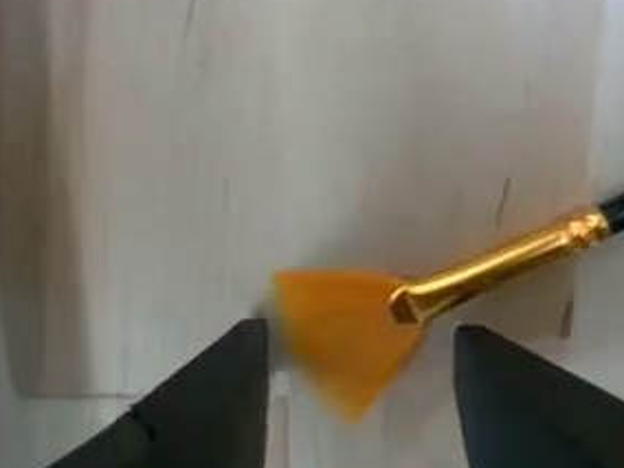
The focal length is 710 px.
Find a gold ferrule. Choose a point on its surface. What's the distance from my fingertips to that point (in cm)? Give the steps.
Where the fingertips would meet: at (364, 353), depth ~ 11.0 cm
Gold ferrule: at (427, 297), depth ~ 10.4 cm
Forward = object depth - fingertip depth = 10.4 - 11.0 = -0.6 cm
Right of the fingertips ~ 0.9 cm
Down from the fingertips ~ -0.9 cm
Straight-line distance = sqrt(forward**2 + right**2 + down**2) = sqrt((-0.6)**2 + 0.9**2 + (-0.9)**2) = 1.4 cm
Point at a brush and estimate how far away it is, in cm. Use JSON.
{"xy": [359, 313], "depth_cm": 10.6}
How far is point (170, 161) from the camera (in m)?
0.100
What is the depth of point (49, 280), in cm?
10.7
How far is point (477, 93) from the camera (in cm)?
9.6
